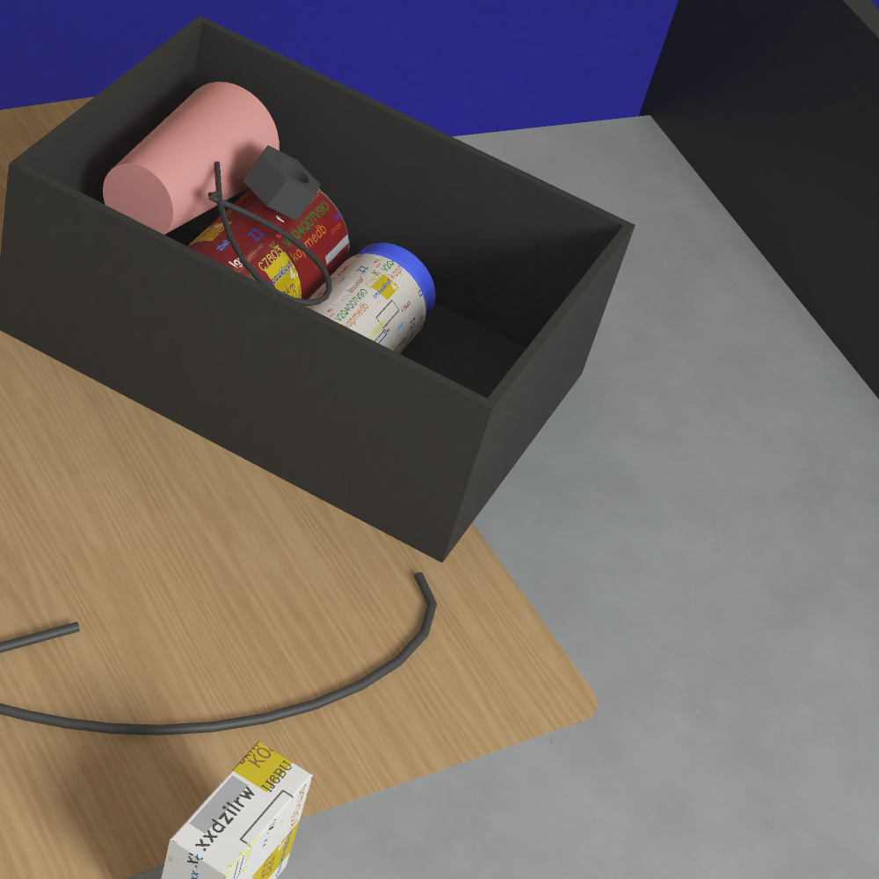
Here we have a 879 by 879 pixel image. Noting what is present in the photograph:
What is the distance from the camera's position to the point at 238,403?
1.158m

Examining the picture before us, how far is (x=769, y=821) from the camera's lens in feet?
3.534

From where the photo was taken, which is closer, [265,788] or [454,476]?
[265,788]

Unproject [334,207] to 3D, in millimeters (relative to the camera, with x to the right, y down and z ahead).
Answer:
(-63, -140, 1251)

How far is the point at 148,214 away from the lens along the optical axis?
3.911 ft

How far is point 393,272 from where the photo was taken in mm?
1228

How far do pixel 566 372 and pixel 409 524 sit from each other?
0.156 meters

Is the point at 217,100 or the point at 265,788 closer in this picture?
the point at 265,788

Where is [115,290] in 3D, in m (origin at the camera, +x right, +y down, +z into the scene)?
(-0.179, -0.083, 1.152)

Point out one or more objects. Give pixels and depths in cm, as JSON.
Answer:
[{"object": "box", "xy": [243, 822], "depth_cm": 91.5}]

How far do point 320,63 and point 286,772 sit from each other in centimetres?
185.7

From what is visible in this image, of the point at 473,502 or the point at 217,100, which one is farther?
the point at 217,100

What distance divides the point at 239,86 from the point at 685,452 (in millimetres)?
349

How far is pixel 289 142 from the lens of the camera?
129.3cm

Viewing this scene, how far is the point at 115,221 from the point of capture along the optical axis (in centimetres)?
112.1

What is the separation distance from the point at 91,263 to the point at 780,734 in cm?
45.5

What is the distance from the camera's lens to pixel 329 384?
3.670ft

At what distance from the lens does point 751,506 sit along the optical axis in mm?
1246
